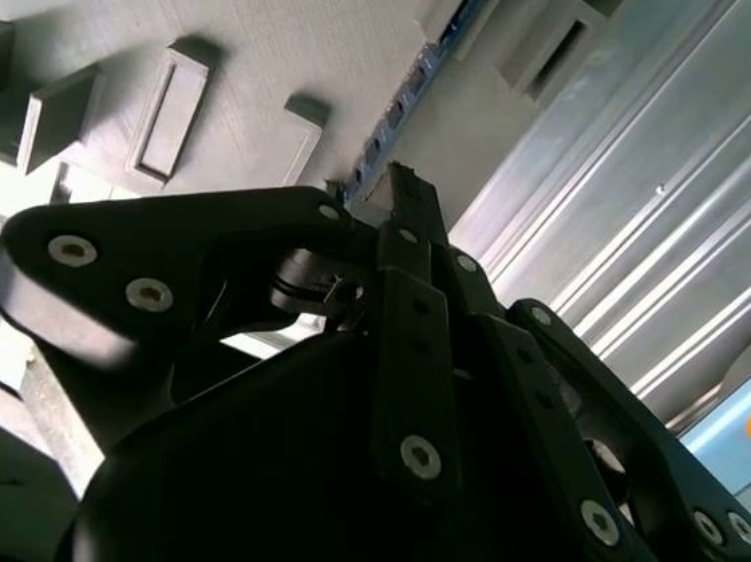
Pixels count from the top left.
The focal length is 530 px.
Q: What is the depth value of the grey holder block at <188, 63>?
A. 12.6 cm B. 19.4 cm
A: B
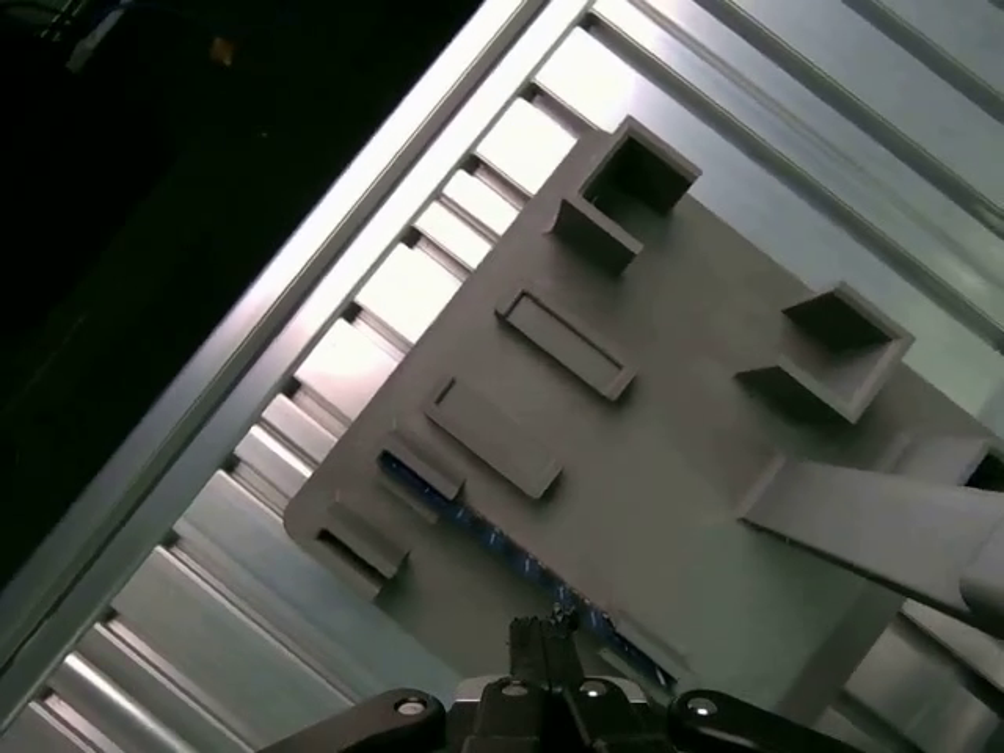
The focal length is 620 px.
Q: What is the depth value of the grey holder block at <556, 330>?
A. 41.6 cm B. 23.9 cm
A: B
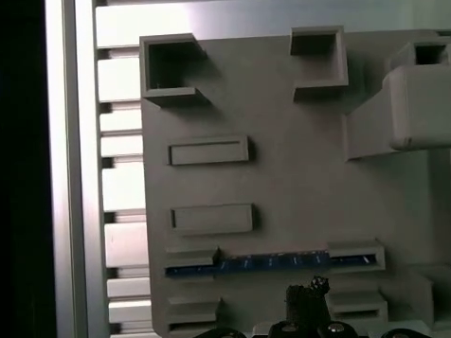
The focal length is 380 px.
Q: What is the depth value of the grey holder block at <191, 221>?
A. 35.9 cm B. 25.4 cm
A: B
